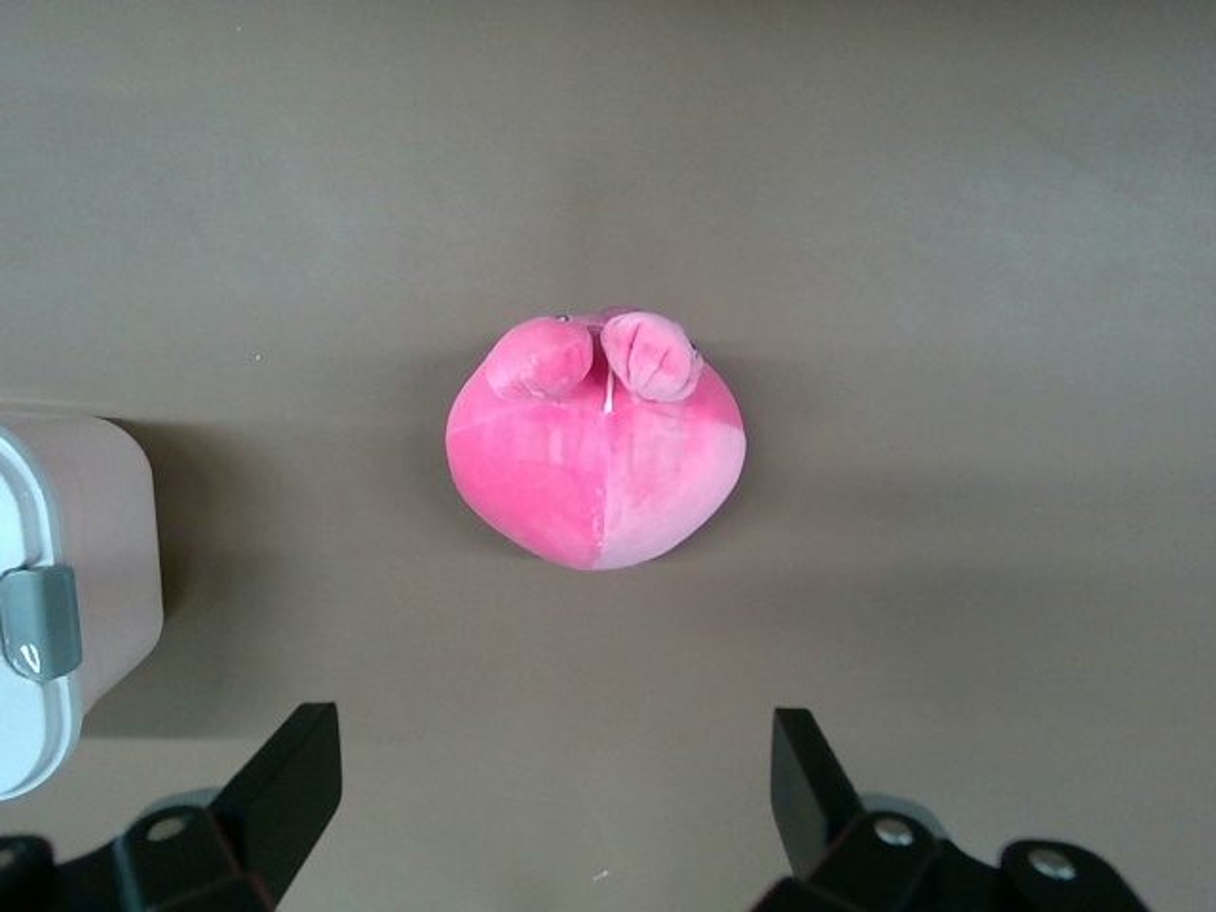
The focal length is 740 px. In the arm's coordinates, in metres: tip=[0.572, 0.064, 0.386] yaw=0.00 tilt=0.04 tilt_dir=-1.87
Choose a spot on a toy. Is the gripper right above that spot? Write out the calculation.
Toy: pixel (595, 451)
Going straight down, the gripper lands at: (594, 496)
Error right in the picture ≈ 0.001 m
Error up in the picture ≈ 0.026 m
Picture right, in the arm's axes = (cos(yaw), sin(yaw)) = (cos(0.00), sin(0.00)) = (1.000, 0.000)
Picture up, in the arm's axes = (-sin(yaw), cos(yaw)) = (0.000, 1.000)
Move = error right × picture right + error up × picture up = 0.001 × (1.000, 0.000) + 0.026 × (0.000, 1.000) = (0.001, 0.026) m
New position = tip + move = (0.572, 0.064) + (0.001, 0.026) = (0.573, 0.090) m
Length of the move = √(0.001² + 0.026²) = 0.026 m
Lined up (within 0.02 m)? 0.026 ≥ 0.02, so no
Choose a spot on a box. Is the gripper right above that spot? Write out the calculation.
Box: pixel (69, 608)
Going straight down, the gripper lands at: (594, 496)
Error right in the picture ≈ -0.304 m
Error up in the picture ≈ -0.062 m
Picture right, in the arm's axes = (cos(yaw), sin(yaw)) = (cos(0.00), sin(0.00)) = (1.000, 0.000)
Picture up, in the arm's axes = (-sin(yaw), cos(yaw)) = (0.000, 1.000)
Move = error right × picture right + error up × picture up = -0.304 × (1.000, 0.000) + (-0.062) × (0.000, 1.000) = (-0.304, -0.062) m
New position = tip + move = (0.572, 0.064) + (-0.304, -0.062) = (0.268, 0.002) m
Length of the move = √((-0.304)² + (-0.062)²) = 0.310 m
Lined up (within 0.02 m)? 0.310 ≥ 0.02, so no
